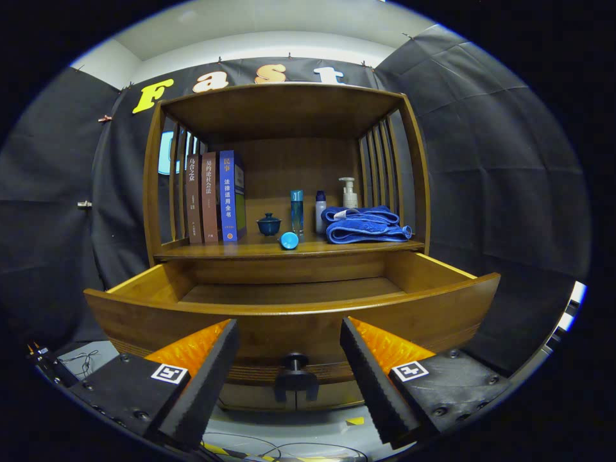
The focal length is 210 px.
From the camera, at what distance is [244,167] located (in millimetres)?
636

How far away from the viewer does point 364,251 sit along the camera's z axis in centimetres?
34.9

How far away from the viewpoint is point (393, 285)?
1.420 ft

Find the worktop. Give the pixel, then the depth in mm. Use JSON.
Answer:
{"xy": [260, 250], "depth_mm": 369}

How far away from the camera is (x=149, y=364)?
53 mm

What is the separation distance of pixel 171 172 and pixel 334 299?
47.5 centimetres

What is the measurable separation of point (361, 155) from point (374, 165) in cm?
11.4

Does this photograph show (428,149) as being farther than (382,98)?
Yes

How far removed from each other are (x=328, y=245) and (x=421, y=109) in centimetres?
106.4

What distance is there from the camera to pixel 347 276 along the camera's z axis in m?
0.479

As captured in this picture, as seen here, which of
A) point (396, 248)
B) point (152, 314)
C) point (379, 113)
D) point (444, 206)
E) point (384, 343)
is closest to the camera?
point (384, 343)

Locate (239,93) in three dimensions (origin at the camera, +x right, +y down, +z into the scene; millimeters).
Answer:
(-131, -330, 327)

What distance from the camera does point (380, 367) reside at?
0.072 meters

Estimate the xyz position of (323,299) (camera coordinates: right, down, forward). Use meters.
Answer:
(0.031, 0.150, 0.383)

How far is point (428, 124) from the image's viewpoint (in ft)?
2.648

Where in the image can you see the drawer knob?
[296,375]

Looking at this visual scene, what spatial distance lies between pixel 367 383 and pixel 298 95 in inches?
20.20

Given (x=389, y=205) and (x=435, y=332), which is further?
(x=389, y=205)

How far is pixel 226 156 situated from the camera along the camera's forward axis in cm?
48.0
